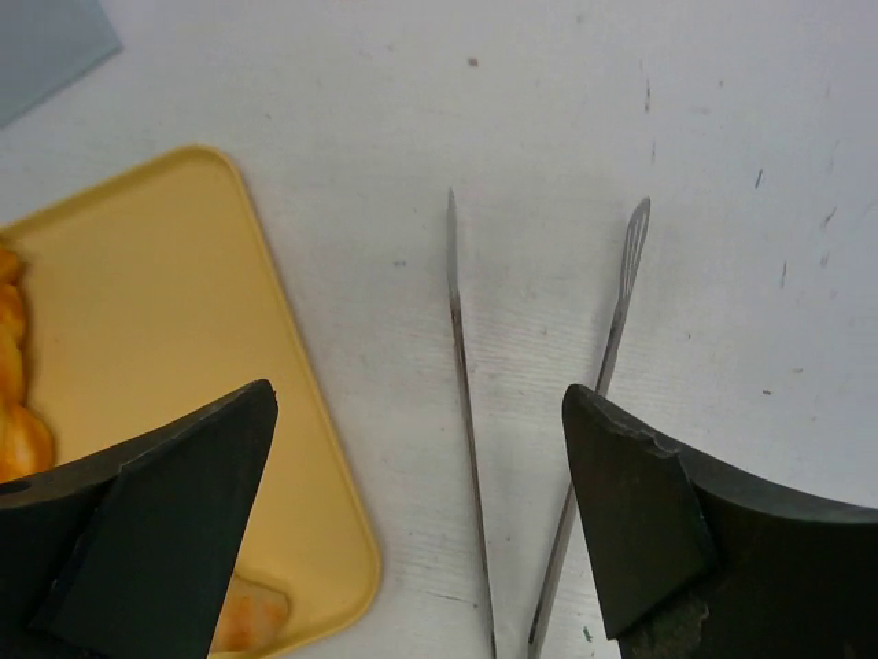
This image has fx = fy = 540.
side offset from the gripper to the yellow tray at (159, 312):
left 17.2 centimetres
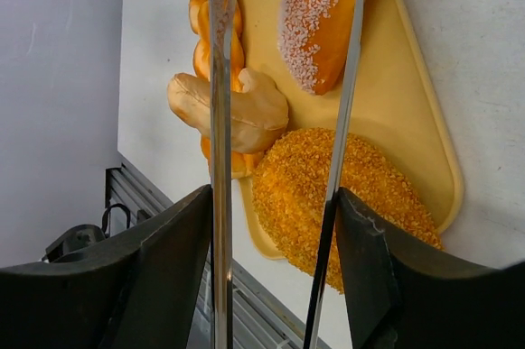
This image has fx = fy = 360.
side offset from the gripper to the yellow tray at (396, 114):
right 7.6 centimetres
